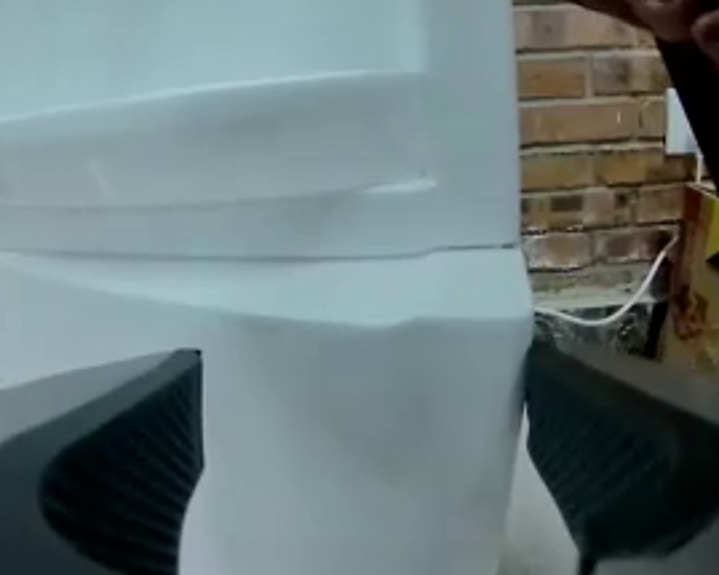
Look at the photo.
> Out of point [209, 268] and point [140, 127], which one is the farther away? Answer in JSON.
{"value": "point [209, 268]"}
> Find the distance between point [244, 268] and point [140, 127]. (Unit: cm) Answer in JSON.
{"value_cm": 5.9}
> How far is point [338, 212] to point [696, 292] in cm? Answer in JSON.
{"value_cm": 53.3}
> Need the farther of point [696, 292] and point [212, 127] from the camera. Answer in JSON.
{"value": "point [696, 292]"}
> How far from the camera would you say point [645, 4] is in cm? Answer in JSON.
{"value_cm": 8.7}
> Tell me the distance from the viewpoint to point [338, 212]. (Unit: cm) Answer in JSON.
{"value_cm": 12.4}
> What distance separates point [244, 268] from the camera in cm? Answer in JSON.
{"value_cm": 13.7}
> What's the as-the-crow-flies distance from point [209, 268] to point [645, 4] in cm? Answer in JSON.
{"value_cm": 17.0}
